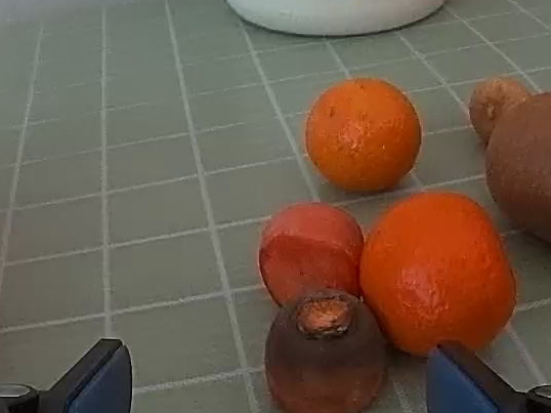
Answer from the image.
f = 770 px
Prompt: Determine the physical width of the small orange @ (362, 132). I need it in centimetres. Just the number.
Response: 3.7

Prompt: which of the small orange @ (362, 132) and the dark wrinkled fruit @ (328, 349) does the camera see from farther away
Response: small orange

